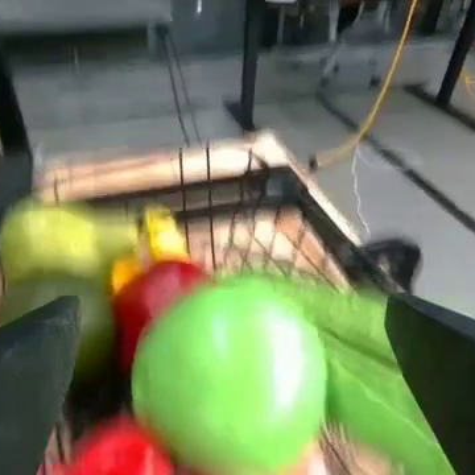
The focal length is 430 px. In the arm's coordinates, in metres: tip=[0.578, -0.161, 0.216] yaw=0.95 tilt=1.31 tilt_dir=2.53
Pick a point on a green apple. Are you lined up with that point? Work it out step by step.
Green apple: pixel (228, 372)
Going straight down, the gripper lands at: (232, 435)
Gap right in the picture ≈ 0.000 m
Gap up in the picture ≈ 0.016 m
Picture right, in the arm's axes = (cos(yaw), sin(yaw)) = (cos(0.95), sin(0.95)) = (0.582, 0.813)
Picture up, in the arm's axes = (-sin(yaw), cos(yaw)) = (-0.813, 0.582)
Move = gap right × picture right + gap up × picture up = 0.000 × (0.582, 0.813) + 0.016 × (-0.813, 0.582) = (-0.013, 0.009) m
Goal = tip + move = (0.578, -0.161) + (-0.013, 0.009) = (0.565, -0.152) m
Distance to move = √((-0.013)² + 0.009²) = 0.016 m
Lined up (within 0.02 m)? 0.016 < 0.02, so yes
